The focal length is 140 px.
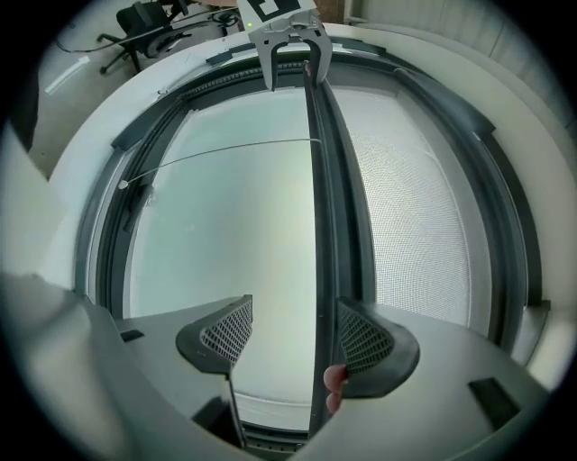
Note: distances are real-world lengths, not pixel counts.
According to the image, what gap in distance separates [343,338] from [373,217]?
17.4cm

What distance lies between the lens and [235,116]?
30.6 cm

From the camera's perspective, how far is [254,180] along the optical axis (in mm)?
214

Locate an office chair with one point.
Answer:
[135, 18]

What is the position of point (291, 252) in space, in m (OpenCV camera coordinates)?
(0.001, 0.029, 0.174)

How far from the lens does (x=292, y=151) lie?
222 mm

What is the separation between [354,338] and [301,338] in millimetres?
102

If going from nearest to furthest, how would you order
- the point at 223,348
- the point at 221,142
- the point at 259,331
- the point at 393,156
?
the point at 223,348
the point at 259,331
the point at 393,156
the point at 221,142

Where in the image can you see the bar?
[318,179]

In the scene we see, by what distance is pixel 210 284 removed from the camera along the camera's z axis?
0.173m

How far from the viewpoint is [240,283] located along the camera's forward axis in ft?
0.556

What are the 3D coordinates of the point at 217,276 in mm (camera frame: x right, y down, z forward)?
(-105, 66, 175)

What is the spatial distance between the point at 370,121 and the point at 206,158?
41.5cm

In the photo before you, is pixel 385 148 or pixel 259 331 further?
pixel 385 148

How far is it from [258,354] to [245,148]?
0.368m

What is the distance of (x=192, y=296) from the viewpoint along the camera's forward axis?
170 millimetres

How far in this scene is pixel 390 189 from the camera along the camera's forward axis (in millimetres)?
204

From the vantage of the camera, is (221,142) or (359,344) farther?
(221,142)

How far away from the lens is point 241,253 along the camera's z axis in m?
0.181
